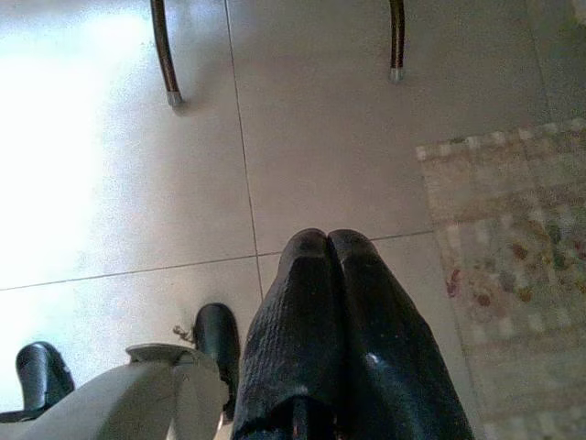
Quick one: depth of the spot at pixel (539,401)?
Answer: ~676 millimeters.
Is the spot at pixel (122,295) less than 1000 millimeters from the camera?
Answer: Yes.
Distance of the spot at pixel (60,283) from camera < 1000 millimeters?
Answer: Yes.
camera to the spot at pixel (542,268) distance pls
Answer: ~703 millimeters.
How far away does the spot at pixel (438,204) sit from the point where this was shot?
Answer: ~714 millimeters.
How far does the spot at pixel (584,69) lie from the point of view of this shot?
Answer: ~756 millimeters.
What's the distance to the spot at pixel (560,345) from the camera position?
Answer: ~687 millimeters.
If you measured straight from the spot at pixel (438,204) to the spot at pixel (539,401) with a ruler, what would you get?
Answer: ~402 millimeters.
